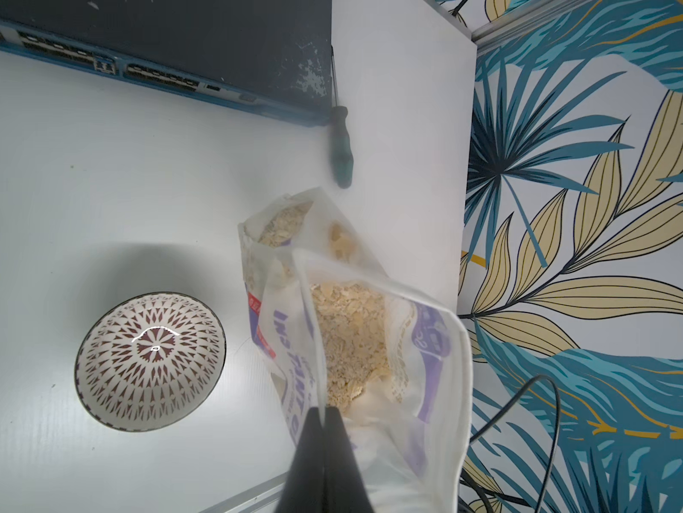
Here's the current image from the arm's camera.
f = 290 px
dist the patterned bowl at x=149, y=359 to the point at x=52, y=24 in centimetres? About 26.6 cm
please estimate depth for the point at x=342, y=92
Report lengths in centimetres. About 41.2 cm
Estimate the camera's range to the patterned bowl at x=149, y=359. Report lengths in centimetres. About 27.1 cm
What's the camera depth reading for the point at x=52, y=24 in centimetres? About 19.2 cm
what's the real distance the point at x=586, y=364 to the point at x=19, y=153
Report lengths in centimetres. About 78.7 cm
